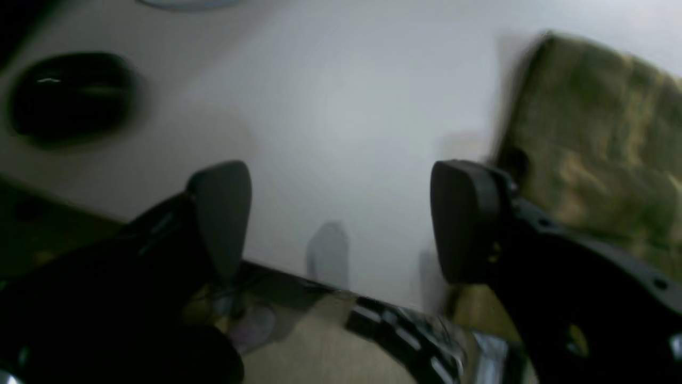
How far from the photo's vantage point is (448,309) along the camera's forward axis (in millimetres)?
204

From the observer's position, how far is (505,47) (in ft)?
0.733

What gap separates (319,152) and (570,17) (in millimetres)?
220

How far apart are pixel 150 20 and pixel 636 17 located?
39.9 centimetres

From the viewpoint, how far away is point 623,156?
0.201 meters

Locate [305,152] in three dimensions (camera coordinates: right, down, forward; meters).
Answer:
(-0.033, -0.034, 0.231)

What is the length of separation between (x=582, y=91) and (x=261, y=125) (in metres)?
0.241

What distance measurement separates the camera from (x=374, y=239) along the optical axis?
0.216 m

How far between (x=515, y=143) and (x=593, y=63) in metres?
0.082

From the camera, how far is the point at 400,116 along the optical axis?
0.225m

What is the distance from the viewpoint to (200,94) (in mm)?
244

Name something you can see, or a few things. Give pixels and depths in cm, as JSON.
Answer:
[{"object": "t-shirt", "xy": [597, 134], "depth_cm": 20.4}]

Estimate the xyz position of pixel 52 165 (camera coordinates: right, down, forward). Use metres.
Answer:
(-0.249, -0.025, 0.241)

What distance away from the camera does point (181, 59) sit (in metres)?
0.249

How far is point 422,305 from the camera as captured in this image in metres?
0.206
